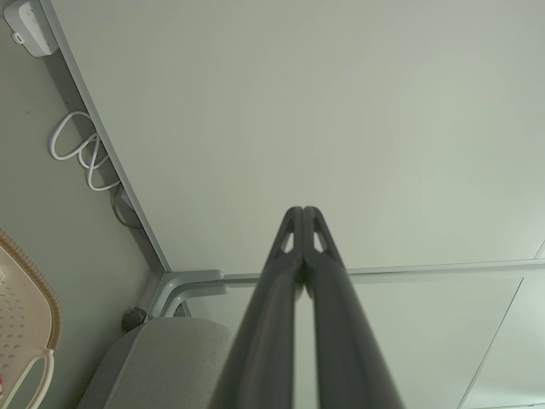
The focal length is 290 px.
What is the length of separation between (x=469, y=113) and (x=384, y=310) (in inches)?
28.79

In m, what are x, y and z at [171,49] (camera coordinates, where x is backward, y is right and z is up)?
(-0.561, -0.195, 0.300)

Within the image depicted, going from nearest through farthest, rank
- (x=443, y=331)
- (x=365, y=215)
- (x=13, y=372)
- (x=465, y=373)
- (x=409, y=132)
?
1. (x=13, y=372)
2. (x=409, y=132)
3. (x=365, y=215)
4. (x=443, y=331)
5. (x=465, y=373)

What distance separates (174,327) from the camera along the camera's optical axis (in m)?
0.715

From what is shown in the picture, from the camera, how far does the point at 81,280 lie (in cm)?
70.3

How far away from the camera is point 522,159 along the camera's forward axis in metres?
0.611

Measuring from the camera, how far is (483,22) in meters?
0.465

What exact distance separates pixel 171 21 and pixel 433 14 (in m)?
0.484

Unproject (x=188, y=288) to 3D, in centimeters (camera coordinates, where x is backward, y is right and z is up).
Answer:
(-100.0, -27.8, -28.1)

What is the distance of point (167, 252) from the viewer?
90.5 cm

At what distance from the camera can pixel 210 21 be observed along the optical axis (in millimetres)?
524

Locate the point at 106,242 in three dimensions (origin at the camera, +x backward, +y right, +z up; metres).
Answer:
(-0.791, -0.427, -0.098)

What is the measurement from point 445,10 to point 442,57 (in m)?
0.083

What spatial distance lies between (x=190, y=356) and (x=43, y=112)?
59.2cm

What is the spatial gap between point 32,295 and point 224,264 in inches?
20.64

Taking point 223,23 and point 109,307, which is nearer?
point 223,23

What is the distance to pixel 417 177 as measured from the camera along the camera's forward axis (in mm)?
672

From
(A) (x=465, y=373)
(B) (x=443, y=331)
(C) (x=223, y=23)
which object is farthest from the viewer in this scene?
(A) (x=465, y=373)

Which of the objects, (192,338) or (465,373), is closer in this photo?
(192,338)

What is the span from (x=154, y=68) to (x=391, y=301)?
3.191 feet

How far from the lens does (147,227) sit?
2.781 feet

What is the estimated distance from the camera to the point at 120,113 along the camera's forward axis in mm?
650

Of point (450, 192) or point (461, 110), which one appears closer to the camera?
point (461, 110)
